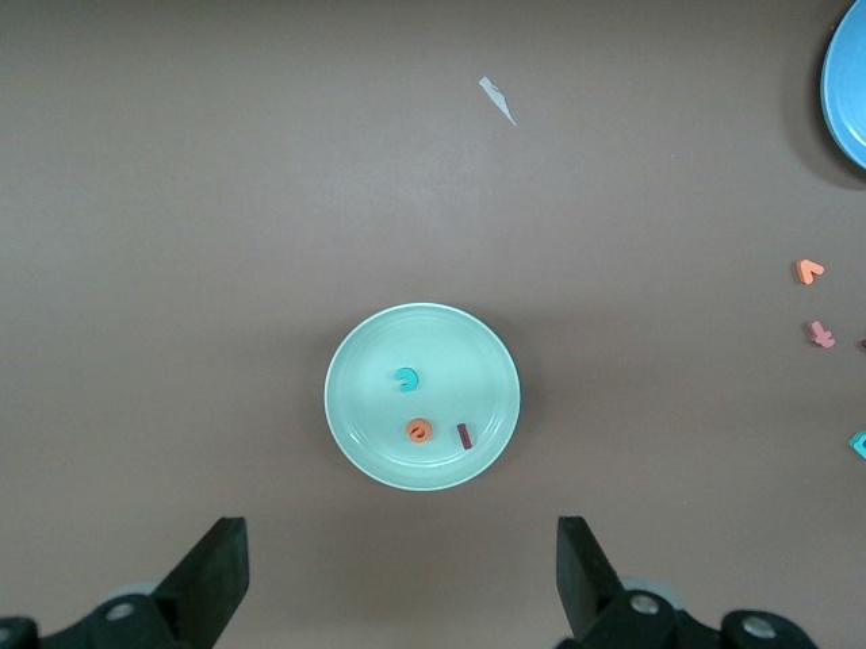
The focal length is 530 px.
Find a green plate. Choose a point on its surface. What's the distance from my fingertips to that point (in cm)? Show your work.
Where the fingertips would meet: pixel (404, 528), depth: about 16.4 cm
Green plate: pixel (435, 344), depth: about 53.6 cm
Forward = object depth - fingertip depth = 53.6 - 16.4 = 37.2 cm
Right of the fingertips: about 0.8 cm
Down from the fingertips: about -4.8 cm
Distance = sqrt(forward^2 + right^2 + down^2) = sqrt(37.2^2 + 0.8^2 + (-4.8)^2) = 37.5 cm
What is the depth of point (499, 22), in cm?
49.2
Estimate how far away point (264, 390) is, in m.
0.549
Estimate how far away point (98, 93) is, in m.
0.498
